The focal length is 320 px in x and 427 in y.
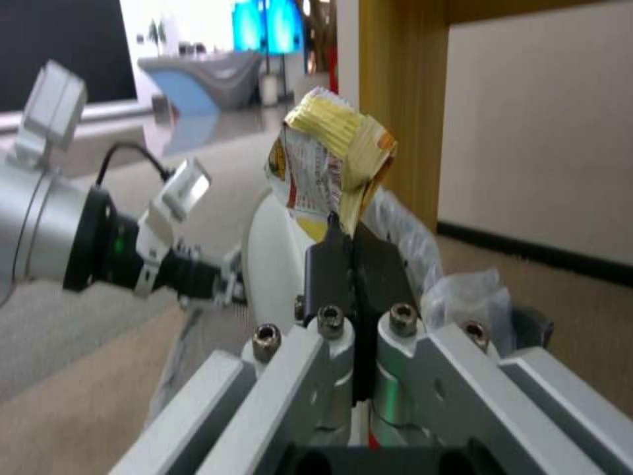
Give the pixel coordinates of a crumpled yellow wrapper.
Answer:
(330, 164)

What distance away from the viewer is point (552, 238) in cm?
107.3

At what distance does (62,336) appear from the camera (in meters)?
0.909

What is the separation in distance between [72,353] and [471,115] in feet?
4.483

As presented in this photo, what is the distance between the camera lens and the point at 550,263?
1.080 metres

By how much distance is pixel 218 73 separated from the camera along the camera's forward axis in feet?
16.135

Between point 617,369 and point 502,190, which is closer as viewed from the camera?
point 617,369

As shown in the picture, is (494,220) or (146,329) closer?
(146,329)

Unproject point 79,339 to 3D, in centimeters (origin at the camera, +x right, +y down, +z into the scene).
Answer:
(-67.8, 21.6, 90.2)

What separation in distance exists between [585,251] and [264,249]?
117.1 cm

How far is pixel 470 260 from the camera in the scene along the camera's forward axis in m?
1.144

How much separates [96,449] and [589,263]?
1.394 meters

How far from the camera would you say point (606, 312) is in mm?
879

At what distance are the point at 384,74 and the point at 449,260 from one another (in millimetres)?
660

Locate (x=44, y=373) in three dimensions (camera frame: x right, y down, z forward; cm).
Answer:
(-69.5, 25.8, 80.7)

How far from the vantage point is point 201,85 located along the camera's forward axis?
483.2 cm

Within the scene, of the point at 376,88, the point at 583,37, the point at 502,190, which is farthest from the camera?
the point at 502,190

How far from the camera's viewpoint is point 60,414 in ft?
2.370
